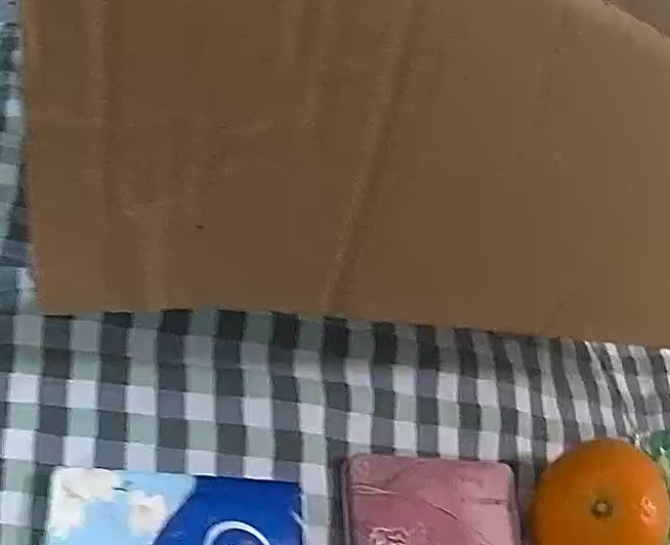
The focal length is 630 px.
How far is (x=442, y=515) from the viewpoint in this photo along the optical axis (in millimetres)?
200

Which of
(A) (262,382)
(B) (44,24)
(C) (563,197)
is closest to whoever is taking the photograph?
(B) (44,24)

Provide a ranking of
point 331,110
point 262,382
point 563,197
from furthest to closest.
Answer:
1. point 262,382
2. point 563,197
3. point 331,110

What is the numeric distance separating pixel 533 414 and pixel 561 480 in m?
0.04

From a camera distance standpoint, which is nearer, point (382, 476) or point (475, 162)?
point (475, 162)

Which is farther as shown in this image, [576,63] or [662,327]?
[662,327]

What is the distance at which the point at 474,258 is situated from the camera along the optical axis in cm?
18.1

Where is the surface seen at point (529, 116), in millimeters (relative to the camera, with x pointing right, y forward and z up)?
(51, 153, 41)

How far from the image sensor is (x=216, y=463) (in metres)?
0.18

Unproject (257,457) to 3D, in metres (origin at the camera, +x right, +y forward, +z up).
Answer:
(-0.023, 0.189, -0.057)

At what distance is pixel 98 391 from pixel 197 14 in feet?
0.40

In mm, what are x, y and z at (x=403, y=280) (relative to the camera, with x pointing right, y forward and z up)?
(19, 180, -2)

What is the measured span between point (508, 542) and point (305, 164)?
0.15 meters

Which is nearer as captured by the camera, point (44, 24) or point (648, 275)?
point (44, 24)

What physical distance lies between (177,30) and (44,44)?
26mm

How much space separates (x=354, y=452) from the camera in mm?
204

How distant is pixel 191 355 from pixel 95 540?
7.3 cm

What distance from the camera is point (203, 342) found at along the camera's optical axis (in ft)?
0.68

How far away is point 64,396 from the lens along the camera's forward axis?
178 mm

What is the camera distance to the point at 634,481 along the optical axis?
7.70 inches

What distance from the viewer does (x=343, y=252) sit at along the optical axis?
16.8cm

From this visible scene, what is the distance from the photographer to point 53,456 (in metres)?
0.17

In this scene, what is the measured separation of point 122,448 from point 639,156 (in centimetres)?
17.9
